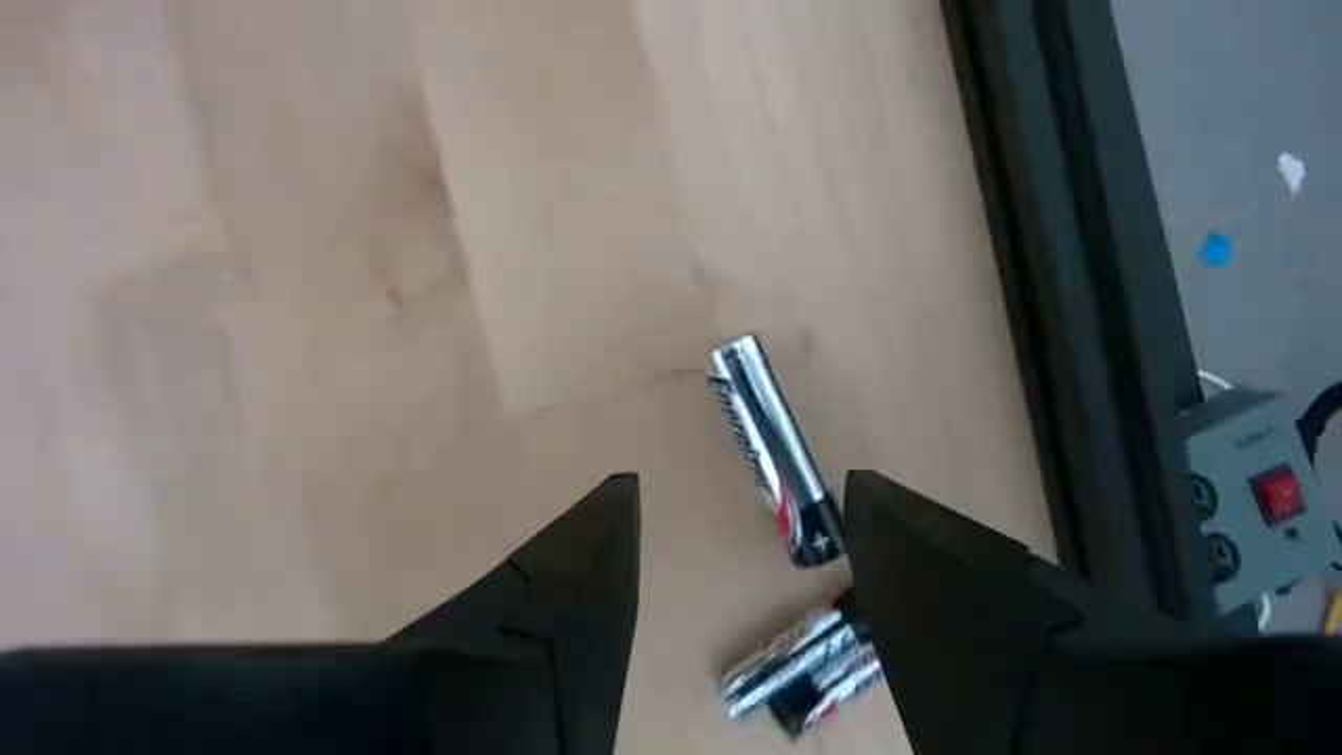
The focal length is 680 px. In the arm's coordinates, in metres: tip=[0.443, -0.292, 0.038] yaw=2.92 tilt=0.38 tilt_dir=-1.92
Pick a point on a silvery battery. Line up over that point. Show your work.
Silvery battery: at (764, 454)
Going straight down, the gripper lands at: (718, 470)
Gap right in the picture: about 0.008 m
Gap up in the picture: about 0.005 m
Picture right, in the arm's axes = (cos(yaw), sin(yaw)) = (cos(2.92), sin(2.92)) = (-0.976, 0.220)
Picture up, in the arm's axes = (-sin(yaw), cos(yaw)) = (-0.220, -0.976)
Move = gap right * picture right + gap up * picture up = 0.008 * (-0.976, 0.220) + 0.005 * (-0.220, -0.976) = (-0.009, -0.003) m
Target = tip + move = (0.443, -0.292) + (-0.009, -0.003) = (0.434, -0.295) m
Distance to move = sqrt((-0.009)^2 + (-0.003)^2) = 0.009 m
Lined up before moving (within 0.02 m)? 0.009 < 0.02, so yes
